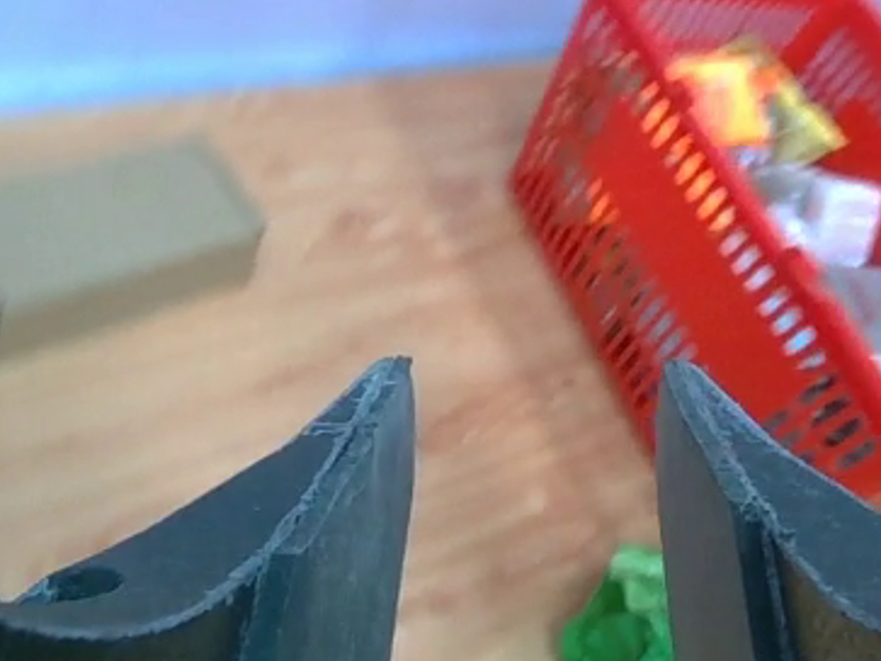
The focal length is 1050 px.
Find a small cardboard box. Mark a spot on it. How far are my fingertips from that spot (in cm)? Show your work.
Where the fingertips would meet: pixel (533, 377), depth ≈ 14.9 cm
Small cardboard box: pixel (98, 241), depth ≈ 64.5 cm
Forward = object depth - fingertip depth = 64.5 - 14.9 = 49.6 cm
Right of the fingertips ≈ -27.3 cm
Down from the fingertips ≈ -2.5 cm
Straight-line distance = sqrt(forward^2 + right^2 + down^2) = sqrt(49.6^2 + (-27.3)^2 + (-2.5)^2) = 56.7 cm
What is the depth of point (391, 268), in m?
0.81
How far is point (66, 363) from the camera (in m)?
0.64
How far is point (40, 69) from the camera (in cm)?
76.3
